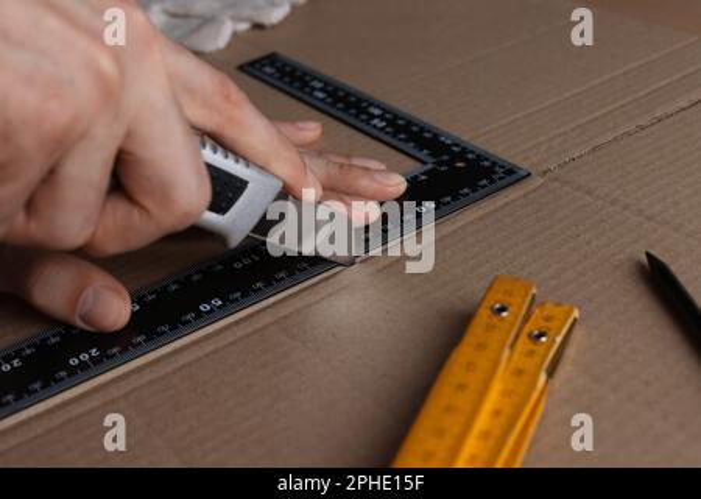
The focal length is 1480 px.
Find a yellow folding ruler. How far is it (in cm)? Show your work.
Pixel: (491, 384)
Edges: (441, 467), (544, 303)
Size in pixels = √((544 − 441)² + (467 − 303)²) = 194 px
Physical size ≈ 7.5 cm
Distance = focal length × physical size ÷ size in pixels = 1480 × 7.5 ÷ 194 = 57.2 cm
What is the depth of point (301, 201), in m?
0.672
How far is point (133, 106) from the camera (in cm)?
57.7
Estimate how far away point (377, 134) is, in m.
0.818
